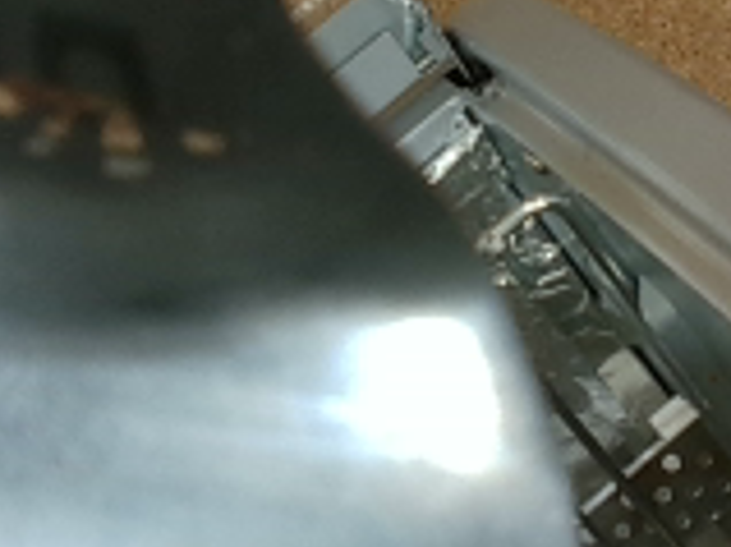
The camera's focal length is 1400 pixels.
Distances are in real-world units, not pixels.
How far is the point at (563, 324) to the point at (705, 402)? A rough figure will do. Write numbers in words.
Four centimetres.
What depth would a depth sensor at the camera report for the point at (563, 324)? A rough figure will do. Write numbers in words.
Thirty-three centimetres.
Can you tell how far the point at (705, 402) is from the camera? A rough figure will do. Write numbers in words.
Thirty centimetres.
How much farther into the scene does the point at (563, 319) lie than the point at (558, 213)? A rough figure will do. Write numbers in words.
Five centimetres.
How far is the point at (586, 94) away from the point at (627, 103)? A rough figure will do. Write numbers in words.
One centimetre.
